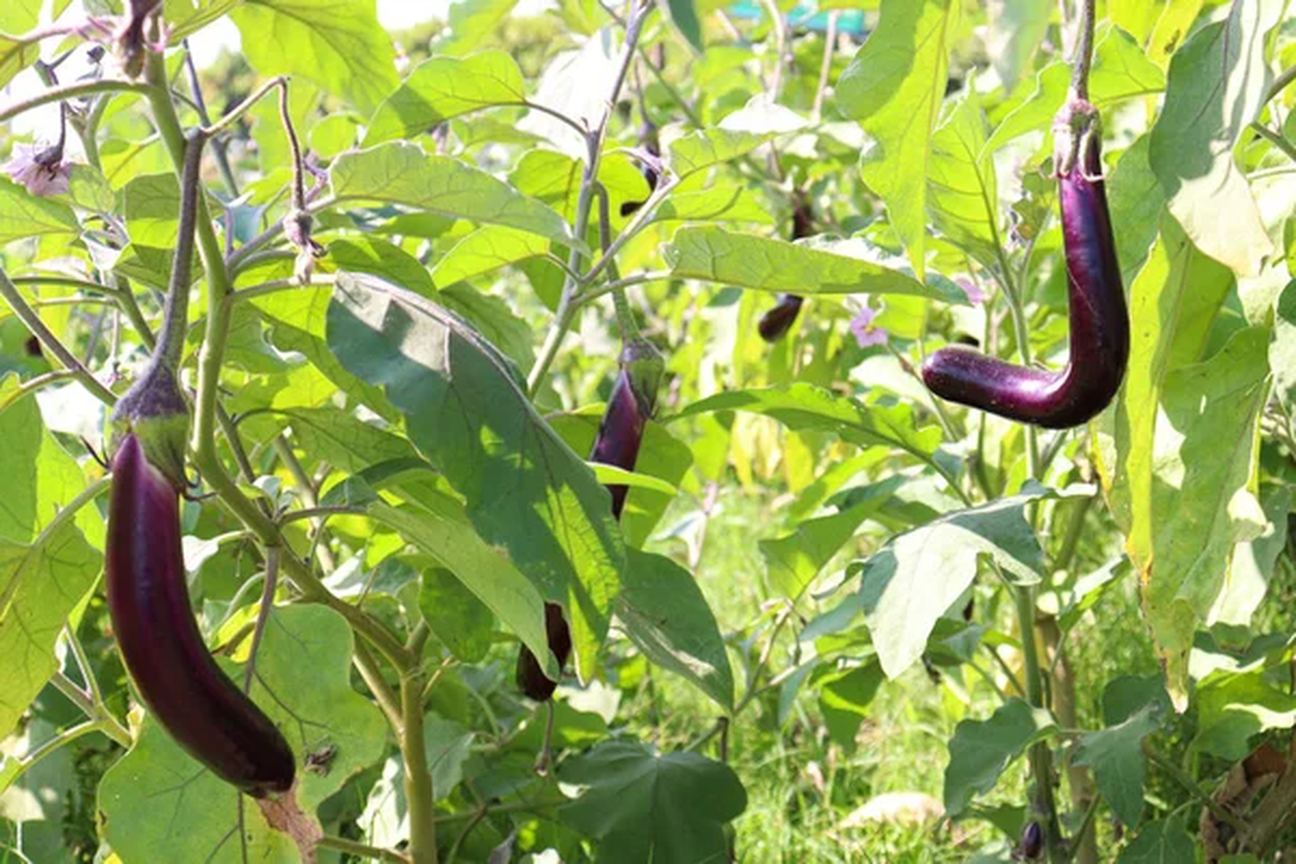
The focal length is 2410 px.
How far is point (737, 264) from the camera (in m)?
1.311
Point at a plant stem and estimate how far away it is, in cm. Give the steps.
Position in the image: (182, 260)
Opposite edges: (169, 368), (197, 137)
Size in the image = √((197 − 169)² + (368 − 137)²) = 233 px
Real size ≈ 10.5 cm
Depth = focal length × real size ÷ size in the image = 2410 × 10.5 ÷ 233 = 108.6 cm
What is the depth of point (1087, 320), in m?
1.152
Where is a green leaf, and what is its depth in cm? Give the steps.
Position in the image: (489, 448)
Opposite edges: (351, 275), (610, 612)
Size in the image = √((610 − 351)² + (612 − 275)²) = 425 px
Real size ≈ 19.8 cm
Depth = focal length × real size ÷ size in the image = 2410 × 19.8 ÷ 425 = 112.3 cm
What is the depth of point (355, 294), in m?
1.149
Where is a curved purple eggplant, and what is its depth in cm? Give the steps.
Position in the image: (180, 638)
Opposite edges: (115, 456), (249, 793)
Size in the image = √((249 − 115)² + (793 − 456)²) = 363 px
Real size ≈ 15.6 cm
Depth = focal length × real size ÷ size in the image = 2410 × 15.6 ÷ 363 = 103.6 cm
